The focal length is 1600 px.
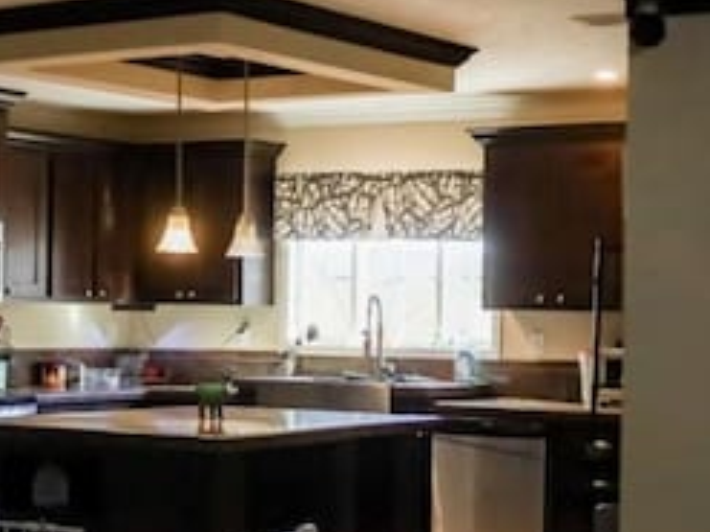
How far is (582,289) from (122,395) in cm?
258

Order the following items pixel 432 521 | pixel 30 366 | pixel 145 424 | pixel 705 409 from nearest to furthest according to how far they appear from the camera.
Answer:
1. pixel 705 409
2. pixel 145 424
3. pixel 432 521
4. pixel 30 366

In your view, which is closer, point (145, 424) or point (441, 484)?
point (145, 424)

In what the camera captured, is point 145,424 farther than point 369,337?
No

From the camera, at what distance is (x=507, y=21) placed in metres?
6.07

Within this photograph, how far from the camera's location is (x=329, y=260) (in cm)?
927

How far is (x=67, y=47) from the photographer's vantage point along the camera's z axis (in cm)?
583

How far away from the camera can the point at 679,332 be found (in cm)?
387

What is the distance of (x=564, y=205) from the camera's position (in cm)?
822

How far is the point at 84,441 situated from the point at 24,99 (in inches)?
127

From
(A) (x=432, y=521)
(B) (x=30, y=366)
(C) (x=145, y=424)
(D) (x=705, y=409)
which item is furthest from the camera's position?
(B) (x=30, y=366)

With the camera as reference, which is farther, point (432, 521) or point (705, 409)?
point (432, 521)

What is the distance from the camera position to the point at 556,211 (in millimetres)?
8239

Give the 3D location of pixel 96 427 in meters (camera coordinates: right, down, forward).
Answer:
(-0.96, 0.60, 5.91)

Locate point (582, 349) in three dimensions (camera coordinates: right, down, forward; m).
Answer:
(1.20, 0.44, 8.42)

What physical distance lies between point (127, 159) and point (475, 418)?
8.95 ft

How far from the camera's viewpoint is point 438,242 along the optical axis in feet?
29.4

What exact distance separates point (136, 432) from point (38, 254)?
320cm

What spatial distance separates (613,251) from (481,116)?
115 cm

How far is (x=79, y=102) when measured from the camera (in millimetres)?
8744

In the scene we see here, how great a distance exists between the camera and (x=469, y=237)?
28.9 ft

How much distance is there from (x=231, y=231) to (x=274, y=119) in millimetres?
691

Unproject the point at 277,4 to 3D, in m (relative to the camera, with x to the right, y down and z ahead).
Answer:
(-0.27, -0.90, 5.58)
